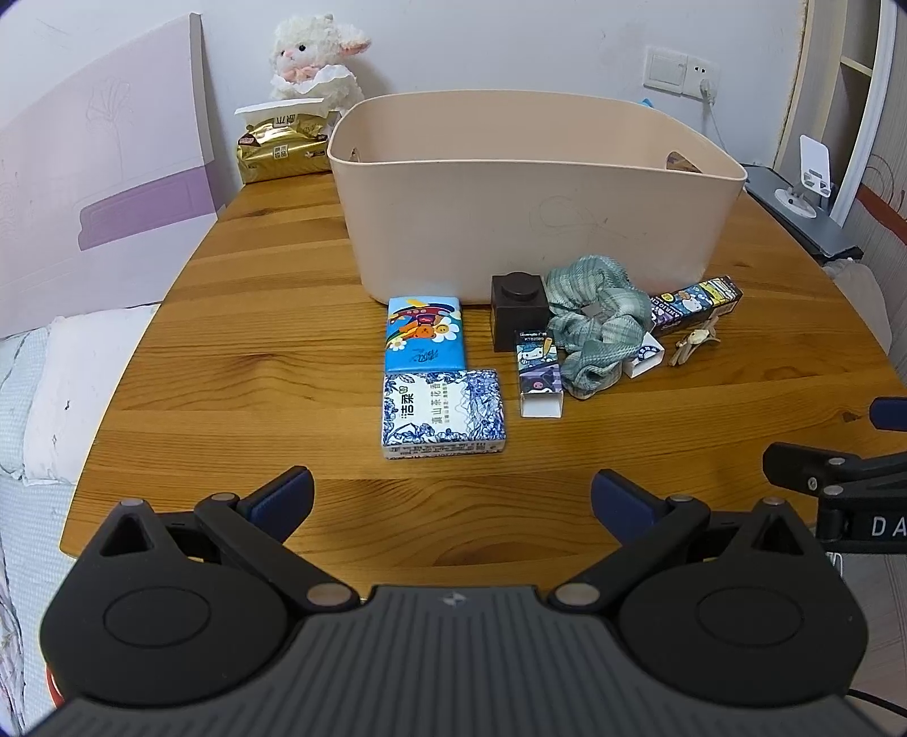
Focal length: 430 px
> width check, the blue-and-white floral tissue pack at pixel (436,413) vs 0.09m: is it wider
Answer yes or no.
no
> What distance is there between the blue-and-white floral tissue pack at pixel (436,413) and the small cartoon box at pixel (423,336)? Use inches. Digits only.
2
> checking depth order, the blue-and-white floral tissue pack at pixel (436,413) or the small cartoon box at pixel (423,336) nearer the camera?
blue-and-white floral tissue pack
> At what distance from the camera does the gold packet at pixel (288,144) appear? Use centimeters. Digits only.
46
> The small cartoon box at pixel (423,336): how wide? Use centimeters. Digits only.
5
